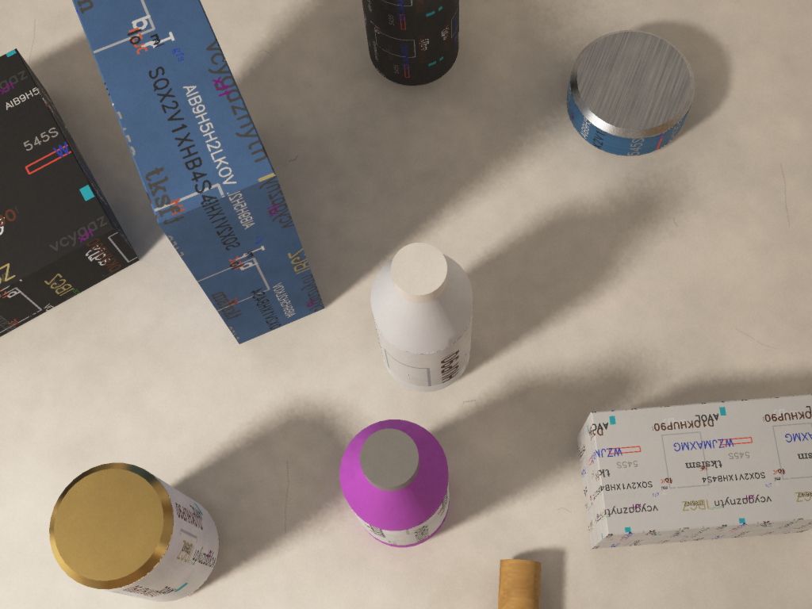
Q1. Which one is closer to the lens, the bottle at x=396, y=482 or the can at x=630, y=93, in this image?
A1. the bottle

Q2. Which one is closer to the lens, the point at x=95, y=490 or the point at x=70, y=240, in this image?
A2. the point at x=95, y=490

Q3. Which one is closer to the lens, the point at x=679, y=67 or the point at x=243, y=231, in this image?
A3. the point at x=243, y=231

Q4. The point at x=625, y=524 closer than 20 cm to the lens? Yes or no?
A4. no

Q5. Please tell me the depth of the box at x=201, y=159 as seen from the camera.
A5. 52.2 cm

